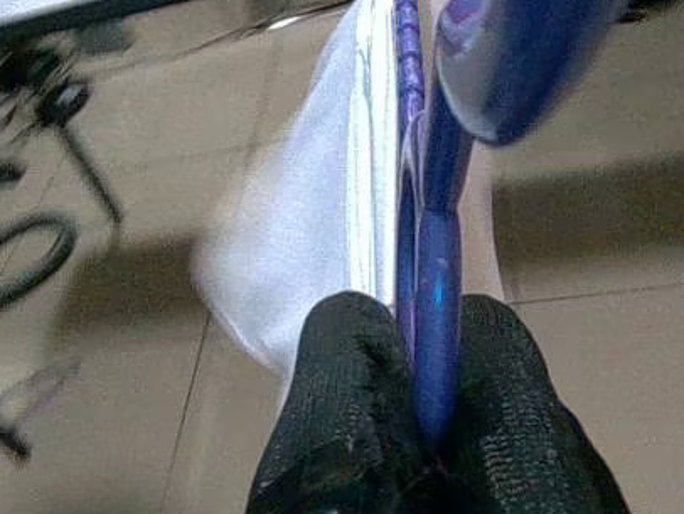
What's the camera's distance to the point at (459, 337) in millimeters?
73 mm
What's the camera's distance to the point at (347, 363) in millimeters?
70 mm
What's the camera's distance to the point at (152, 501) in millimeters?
1019 mm
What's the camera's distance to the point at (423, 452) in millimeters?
64 mm
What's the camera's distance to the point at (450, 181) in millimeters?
73 mm
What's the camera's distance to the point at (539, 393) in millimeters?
66 mm
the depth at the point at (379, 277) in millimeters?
115 mm
